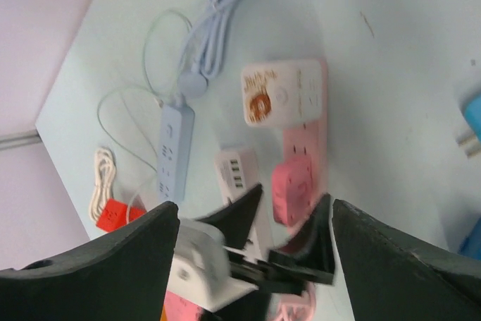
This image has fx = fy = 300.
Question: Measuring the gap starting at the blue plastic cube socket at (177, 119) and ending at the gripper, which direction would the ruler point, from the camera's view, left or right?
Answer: right

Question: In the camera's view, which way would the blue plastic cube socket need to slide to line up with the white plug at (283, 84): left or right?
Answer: right

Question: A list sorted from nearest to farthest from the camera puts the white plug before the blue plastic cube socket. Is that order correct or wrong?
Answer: correct

